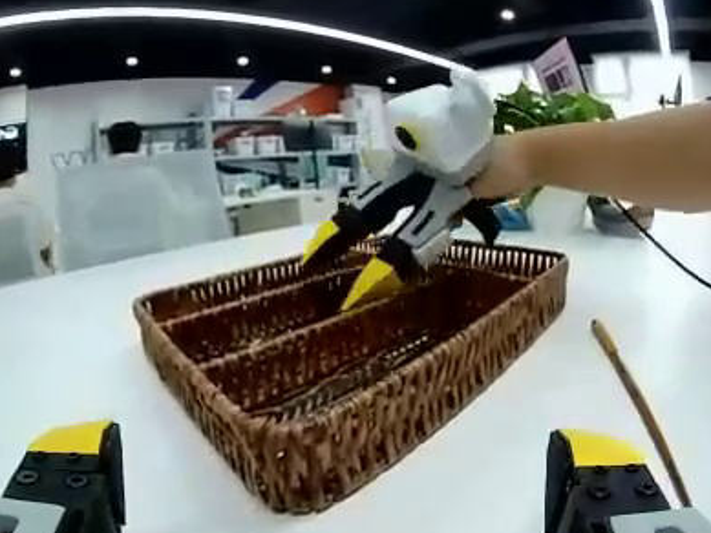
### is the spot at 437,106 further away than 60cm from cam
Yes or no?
no

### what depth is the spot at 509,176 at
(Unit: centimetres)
30cm

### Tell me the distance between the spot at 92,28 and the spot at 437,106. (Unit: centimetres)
453cm

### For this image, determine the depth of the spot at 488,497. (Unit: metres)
0.15m

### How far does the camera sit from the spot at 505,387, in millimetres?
234mm

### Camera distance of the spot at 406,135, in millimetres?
277mm

